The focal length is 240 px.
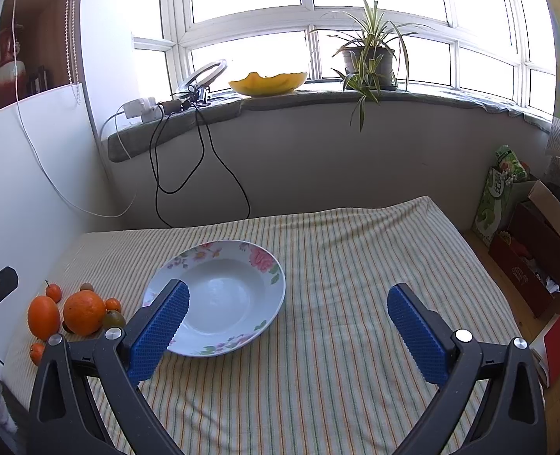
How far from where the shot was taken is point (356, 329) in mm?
227

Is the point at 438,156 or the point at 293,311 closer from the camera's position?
the point at 293,311

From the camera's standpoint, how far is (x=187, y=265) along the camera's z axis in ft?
1.033

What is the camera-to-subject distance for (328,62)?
1009 mm

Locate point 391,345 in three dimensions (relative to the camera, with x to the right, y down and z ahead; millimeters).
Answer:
(110, 120, 202)

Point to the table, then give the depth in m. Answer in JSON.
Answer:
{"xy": [343, 358], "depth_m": 0.202}

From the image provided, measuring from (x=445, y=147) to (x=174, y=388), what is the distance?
73.1cm

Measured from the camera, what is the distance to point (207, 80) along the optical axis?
0.708 m

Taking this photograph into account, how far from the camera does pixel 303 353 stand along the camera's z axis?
8.42 inches

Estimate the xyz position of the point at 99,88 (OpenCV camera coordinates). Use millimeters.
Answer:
(-554, -412, 481)

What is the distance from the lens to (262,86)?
45.8 centimetres

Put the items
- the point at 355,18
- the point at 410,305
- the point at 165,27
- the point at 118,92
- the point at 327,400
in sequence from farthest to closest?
1. the point at 165,27
2. the point at 118,92
3. the point at 355,18
4. the point at 327,400
5. the point at 410,305

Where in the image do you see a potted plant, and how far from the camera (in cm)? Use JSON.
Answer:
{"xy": [369, 61], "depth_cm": 34.7}

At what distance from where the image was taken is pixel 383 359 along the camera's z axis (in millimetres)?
192

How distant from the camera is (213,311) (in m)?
0.268

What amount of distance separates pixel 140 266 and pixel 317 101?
482 mm

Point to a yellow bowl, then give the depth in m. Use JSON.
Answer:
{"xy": [267, 82], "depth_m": 0.449}

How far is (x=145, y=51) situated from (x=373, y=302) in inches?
49.05

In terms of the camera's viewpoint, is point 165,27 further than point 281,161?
Yes

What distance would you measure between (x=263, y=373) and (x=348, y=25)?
54.37 inches

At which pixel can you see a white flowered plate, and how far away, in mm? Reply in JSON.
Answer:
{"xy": [222, 296], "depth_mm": 287}
